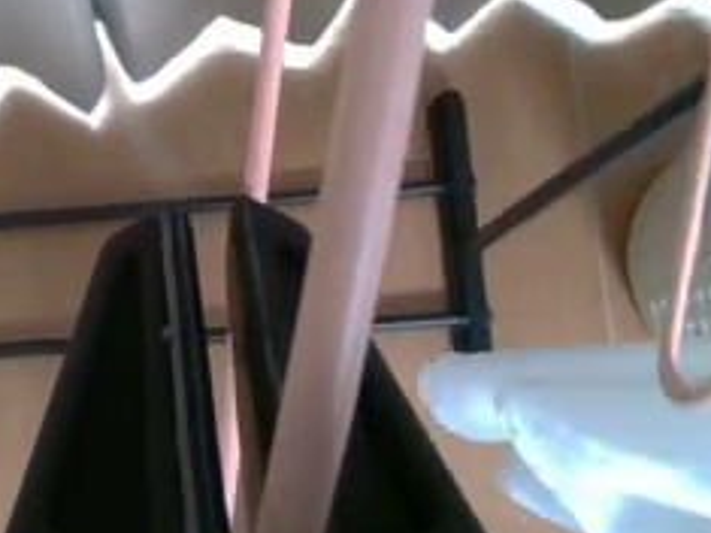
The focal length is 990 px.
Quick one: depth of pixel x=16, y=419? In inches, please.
43.3 inches
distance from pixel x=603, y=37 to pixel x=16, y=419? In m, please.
0.866 metres
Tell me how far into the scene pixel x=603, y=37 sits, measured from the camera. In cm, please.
133.0 centimetres
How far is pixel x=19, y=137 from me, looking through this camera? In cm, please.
118.1 centimetres
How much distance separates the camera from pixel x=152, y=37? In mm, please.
1054 millimetres
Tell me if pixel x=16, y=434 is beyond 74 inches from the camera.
No
